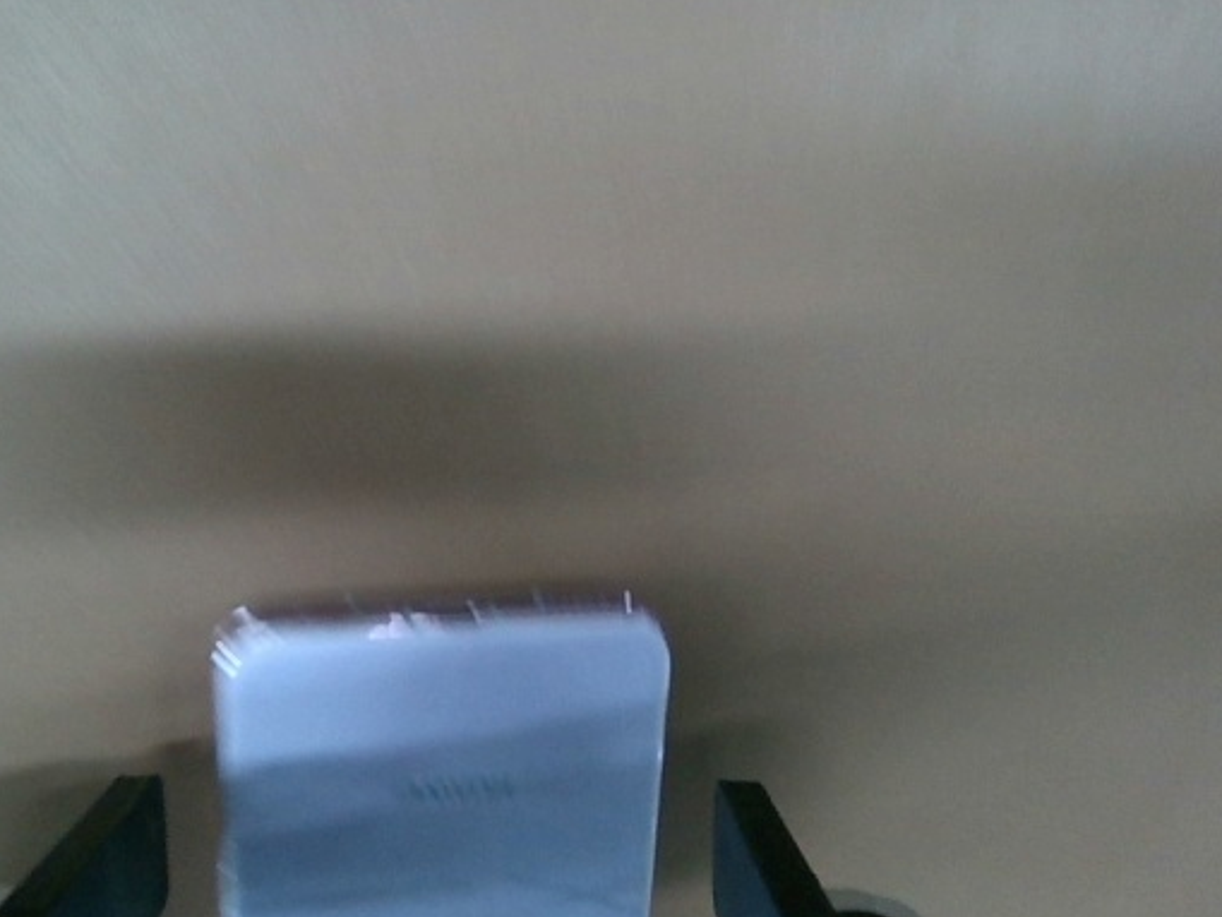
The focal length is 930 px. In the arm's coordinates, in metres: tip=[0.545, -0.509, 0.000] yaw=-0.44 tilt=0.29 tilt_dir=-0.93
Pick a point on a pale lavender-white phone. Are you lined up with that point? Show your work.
Pale lavender-white phone: at (438, 800)
Spot straight below the gripper: (441, 801)
Error right in the picture ≈ -0.003 m
Error up in the picture ≈ 0.008 m
Picture right, in the arm's axes = (cos(yaw), sin(yaw)) = (cos(-0.44), sin(-0.44)) = (0.905, -0.426)
Picture up, in the arm's axes = (-sin(yaw), cos(yaw)) = (0.426, 0.905)
Move = error right · picture right + error up · picture up = -0.003 · (0.905, -0.426) + 0.008 · (0.426, 0.905) = (0.001, 0.009) m
Goal = tip + move = (0.545, -0.509) + (0.001, 0.009) = (0.546, -0.500) m
Length of the move = √(0.001² + 0.009²) = 0.009 m
Lined up (within 0.02 m)? 0.009 < 0.02, so yes
